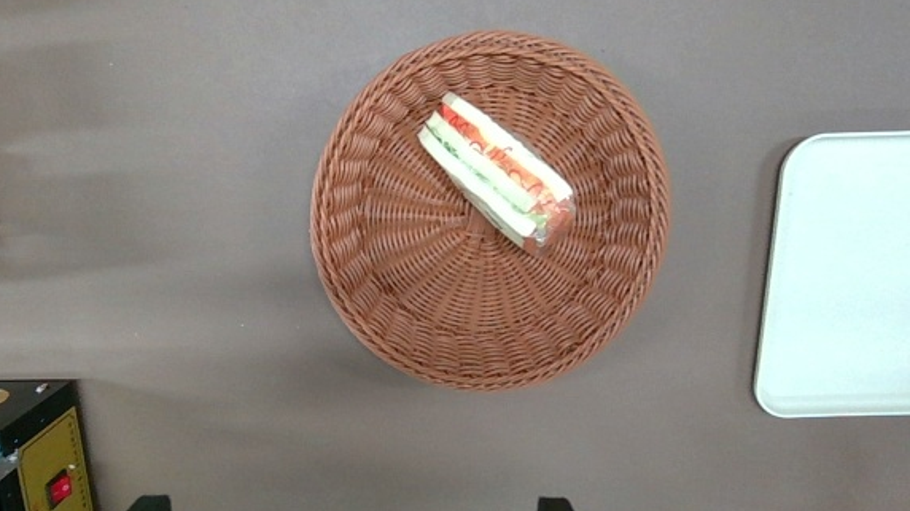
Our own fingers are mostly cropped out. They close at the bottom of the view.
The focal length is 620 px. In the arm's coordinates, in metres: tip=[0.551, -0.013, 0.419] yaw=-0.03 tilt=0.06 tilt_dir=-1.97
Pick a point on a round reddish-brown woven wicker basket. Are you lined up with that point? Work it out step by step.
Round reddish-brown woven wicker basket: at (462, 309)
Spot straight below the gripper: (399, 267)
Offset right in the picture ~ 0.057 m
Offset up in the picture ~ -0.040 m
Picture right, in the arm's axes = (cos(yaw), sin(yaw)) = (cos(-0.03), sin(-0.03)) = (1.000, -0.030)
Picture up, in the arm's axes = (-sin(yaw), cos(yaw)) = (0.030, 1.000)
Move = offset right * picture right + offset up * picture up = 0.057 * (1.000, -0.030) + (-0.040) * (0.030, 1.000) = (0.056, -0.042) m
Goal = tip + move = (0.551, -0.013) + (0.056, -0.042) = (0.607, -0.055) m
Distance to move = sqrt(0.056**2 + (-0.042)**2) = 0.070 m
Lined up (within 0.02 m)? 0.070 >= 0.02, so no
